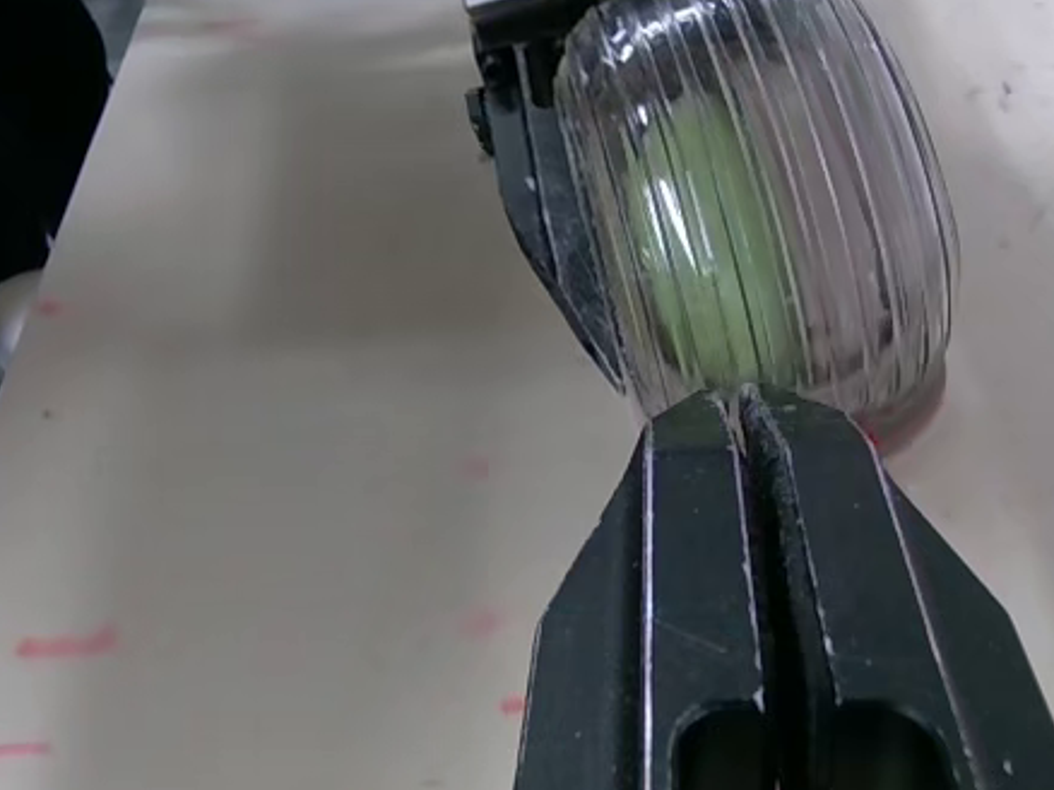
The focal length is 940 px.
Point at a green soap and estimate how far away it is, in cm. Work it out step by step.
Location: (715, 280)
Edges: (637, 263), (777, 235)
Apparent span = √((777 − 637)² + (263 − 235)²) = 143 px
Physical span ≈ 1.9 cm
Distance from the camera = focal length × physical span ÷ apparent span = 940 × 1.9 ÷ 143 = 12.5 cm
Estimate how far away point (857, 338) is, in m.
0.124
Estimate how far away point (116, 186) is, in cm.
27.6
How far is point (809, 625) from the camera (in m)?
0.063
